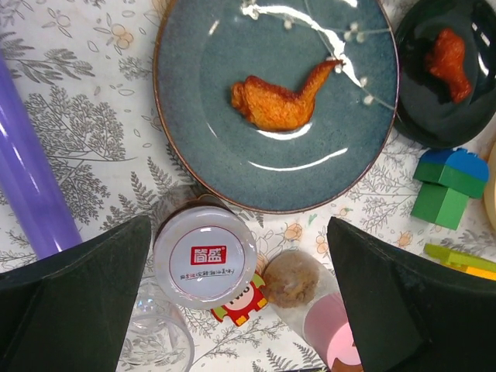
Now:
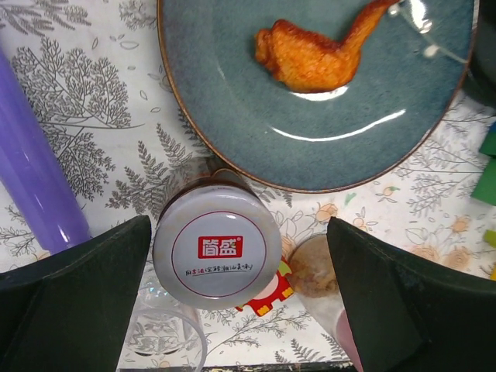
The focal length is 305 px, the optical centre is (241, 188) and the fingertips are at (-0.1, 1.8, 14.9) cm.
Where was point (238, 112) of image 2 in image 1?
[217, 147]
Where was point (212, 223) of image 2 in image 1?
[202, 235]
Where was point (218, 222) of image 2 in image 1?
[207, 234]
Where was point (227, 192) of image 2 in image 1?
[213, 211]
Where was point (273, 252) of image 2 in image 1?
[251, 259]
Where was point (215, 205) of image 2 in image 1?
[204, 221]
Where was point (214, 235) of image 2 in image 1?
[204, 245]
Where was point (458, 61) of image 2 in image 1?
[388, 108]
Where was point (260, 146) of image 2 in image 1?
[236, 175]
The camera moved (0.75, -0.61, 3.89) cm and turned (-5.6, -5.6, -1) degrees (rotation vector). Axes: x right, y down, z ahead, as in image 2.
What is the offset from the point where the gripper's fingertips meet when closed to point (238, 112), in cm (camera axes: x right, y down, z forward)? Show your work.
In image 1: (217, 147)
Lens distortion: small
Corrected for the turn = (217, 147) rotated by (5.6, 5.6, 1) degrees = (248, 116)
Parallax in x = 248 - 238 = 10 px
Pixels from centre = 248 - 241 = 7 px
Depth = (focal length * move right - pixels from centre * move ahead) / parallax = (305 * 0.75 - 7 * 3.89) / 10 = (228.75 - 27.23) / 10 = 201.52 / 10 = 20.2 cm
Right of the camera = (x - centre x) * depth / focal length = (238 - 241) * 20.2 / 305 = -0.2 cm
Down from the camera = (y - centre y) * depth / focal length = (112 - 188) * 20.2 / 305 = -5.0 cm
From the fingertips = (right, down, depth) - fingertips = (-0.2, -5.0, 20.2) - (-0.1, 1.8, 14.9) = (-0.1, -6.8, 5.3) cm
Would closing now pinch that exact spot? no
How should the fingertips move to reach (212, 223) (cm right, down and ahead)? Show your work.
In image 1: (202, 235)
Lens distortion: small
Corrected for the turn = (202, 235) rotated by (5.6, 5.6, 1) degrees = (232, 204)
Parallax in x = 232 - 212 = 20 px
Pixels from centre = 232 - 241 = -9 px
Depth = (focal length * move right - pixels from centre * move ahead) / parallax = (305 * 0.75 - (-9) * 3.89) / 20 = (228.75 - (-35.01)) / 20 = 263.76 / 20 = 13.2 cm
Right of the camera = (x - centre x) * depth / focal length = (212 - 241) * 13.2 / 305 = -1.3 cm
Down from the camera = (y - centre y) * depth / focal length = (223 - 188) * 13.2 / 305 = 1.5 cm
From the fingertips = (right, down, depth) - fingertips = (-1.3, 1.5, 13.2) - (-0.1, 1.8, 14.9) = (-1.2, -0.3, -1.7) cm
Would closing now pinch that exact spot? maybe
